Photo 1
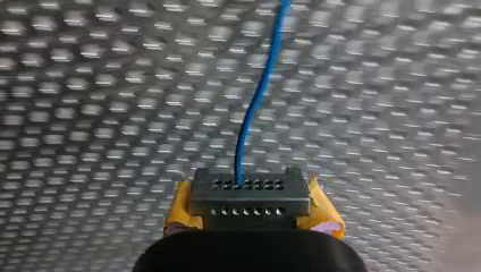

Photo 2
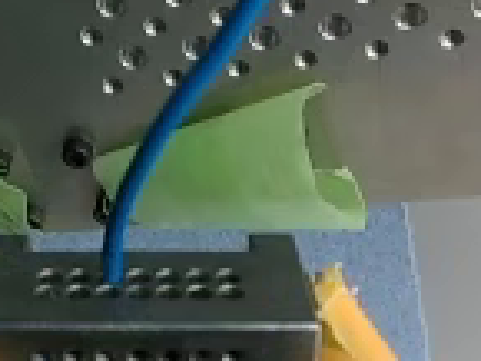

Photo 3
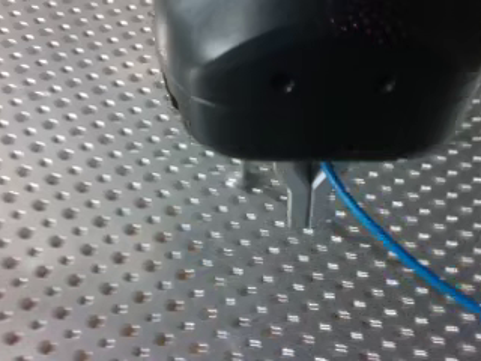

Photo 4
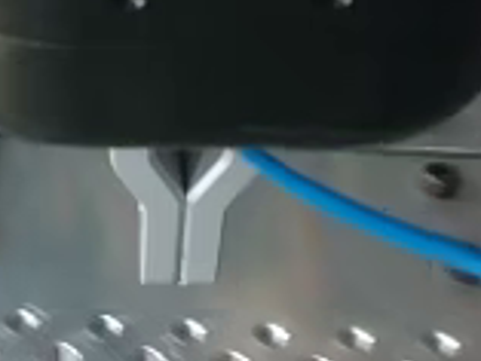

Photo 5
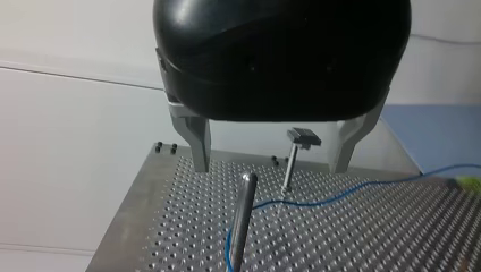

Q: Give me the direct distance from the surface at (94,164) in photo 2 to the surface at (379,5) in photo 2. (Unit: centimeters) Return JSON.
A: {"answer_cm": 11.2}
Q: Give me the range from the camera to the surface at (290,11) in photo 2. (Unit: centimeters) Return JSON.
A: {"answer_cm": 28.7}
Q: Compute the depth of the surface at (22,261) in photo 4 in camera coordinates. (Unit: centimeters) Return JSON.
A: {"answer_cm": 23.1}
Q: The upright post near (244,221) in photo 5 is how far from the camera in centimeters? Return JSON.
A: {"answer_cm": 24.3}
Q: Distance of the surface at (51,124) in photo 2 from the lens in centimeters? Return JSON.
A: {"answer_cm": 32.6}
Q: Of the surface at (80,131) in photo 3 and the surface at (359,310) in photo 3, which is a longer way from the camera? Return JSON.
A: {"answer": "surface at (80,131) in photo 3"}
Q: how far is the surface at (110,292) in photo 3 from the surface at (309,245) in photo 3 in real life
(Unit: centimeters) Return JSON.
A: {"answer_cm": 12.8}
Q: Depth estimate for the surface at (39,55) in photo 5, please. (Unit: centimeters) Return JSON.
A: {"answer_cm": 119.7}
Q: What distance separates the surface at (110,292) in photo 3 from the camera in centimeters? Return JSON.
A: {"answer_cm": 28.0}
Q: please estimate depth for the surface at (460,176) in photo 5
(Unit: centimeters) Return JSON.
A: {"answer_cm": 85.9}
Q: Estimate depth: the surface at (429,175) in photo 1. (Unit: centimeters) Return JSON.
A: {"answer_cm": 27.0}
